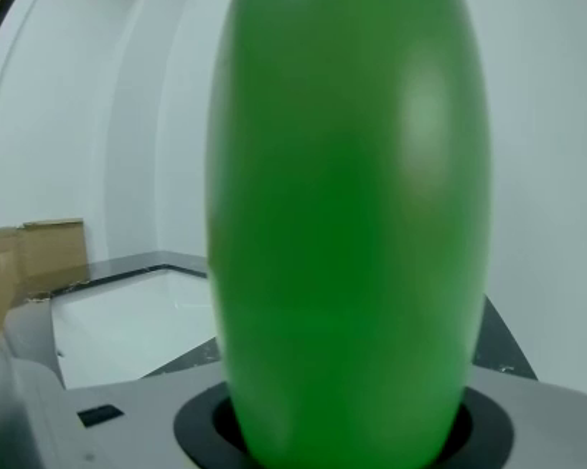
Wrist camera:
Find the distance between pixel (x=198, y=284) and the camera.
50.0 cm
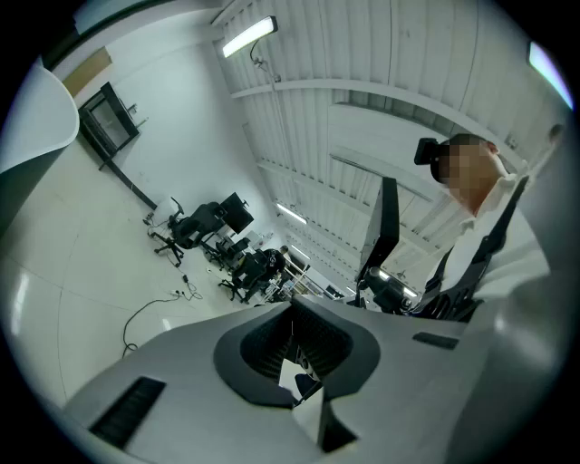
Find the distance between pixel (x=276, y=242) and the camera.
614.6 cm
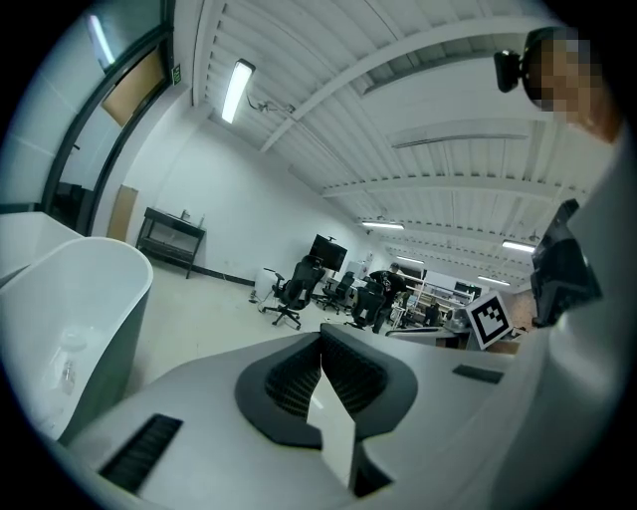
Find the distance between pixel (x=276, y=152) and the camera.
299.7 cm
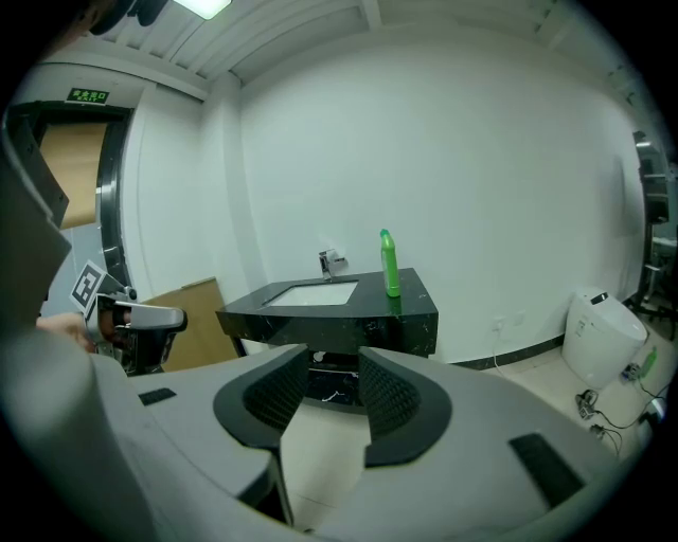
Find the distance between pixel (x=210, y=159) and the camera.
91.0 cm
